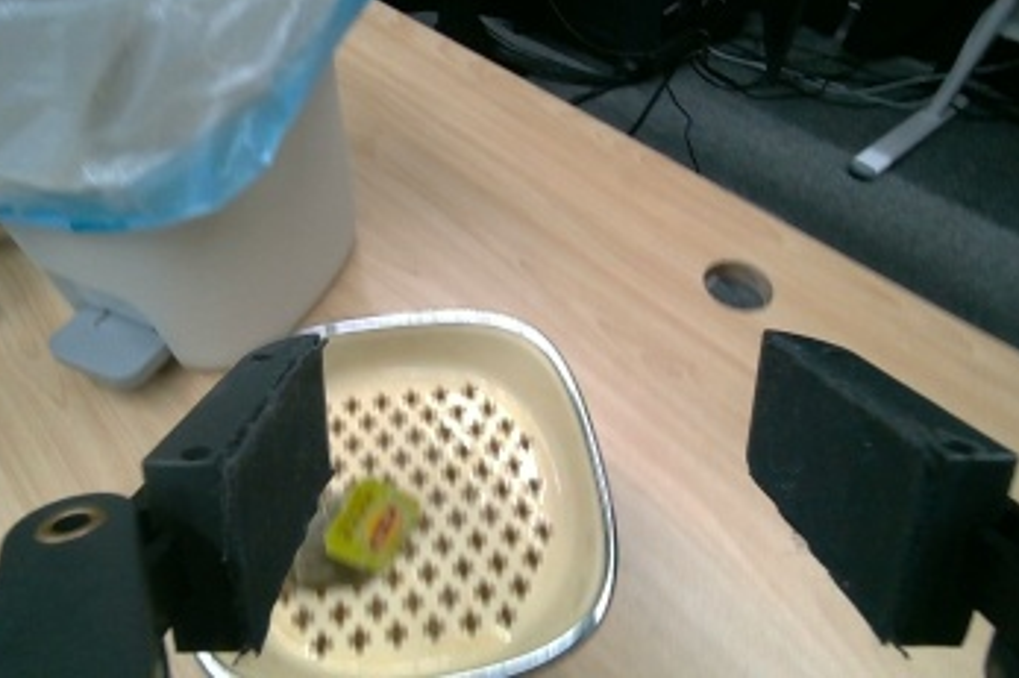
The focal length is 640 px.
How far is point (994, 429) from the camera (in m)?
0.388
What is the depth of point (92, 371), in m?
0.368
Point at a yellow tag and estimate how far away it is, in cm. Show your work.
Position in the image: (368, 529)
Edges: (346, 565), (394, 488)
Size in pixels = sqrt((394 - 346)^2 + (565 - 488)^2) = 91 px
Actual size: about 3.0 cm
Distance = focal length * actual size / size in pixels = 640 * 3.0 / 91 = 21.1 cm
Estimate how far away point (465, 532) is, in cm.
23.8
